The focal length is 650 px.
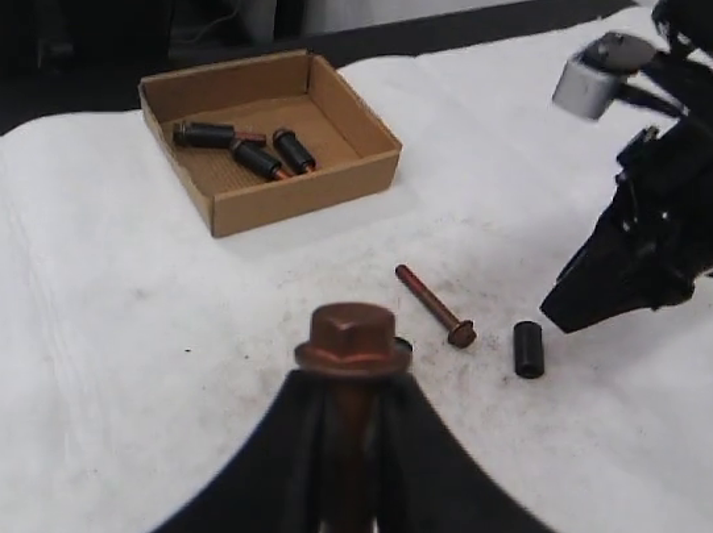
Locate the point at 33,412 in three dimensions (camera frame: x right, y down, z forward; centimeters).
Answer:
(-17.2, 7.8, 34.7)

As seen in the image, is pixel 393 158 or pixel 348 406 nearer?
pixel 348 406

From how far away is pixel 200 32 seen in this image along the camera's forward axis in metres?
1.982

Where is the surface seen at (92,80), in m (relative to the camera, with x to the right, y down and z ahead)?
(-0.230, -0.162, 0.559)

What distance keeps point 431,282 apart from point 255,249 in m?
0.126

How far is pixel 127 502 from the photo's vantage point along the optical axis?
0.324 m

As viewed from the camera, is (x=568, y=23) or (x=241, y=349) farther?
(x=568, y=23)

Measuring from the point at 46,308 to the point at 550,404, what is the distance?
31.0 cm

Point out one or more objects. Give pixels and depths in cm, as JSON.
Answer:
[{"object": "copper bolt", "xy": [353, 342], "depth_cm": 10.8}]

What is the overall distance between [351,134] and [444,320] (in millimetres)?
197

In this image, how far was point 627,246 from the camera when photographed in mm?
320

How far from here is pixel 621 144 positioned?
2.016ft

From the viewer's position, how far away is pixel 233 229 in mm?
455

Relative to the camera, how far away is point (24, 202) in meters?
0.448

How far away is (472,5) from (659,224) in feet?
2.906

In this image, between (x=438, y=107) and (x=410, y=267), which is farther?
(x=438, y=107)

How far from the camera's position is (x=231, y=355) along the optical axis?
1.280ft

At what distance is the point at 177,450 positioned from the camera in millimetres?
346
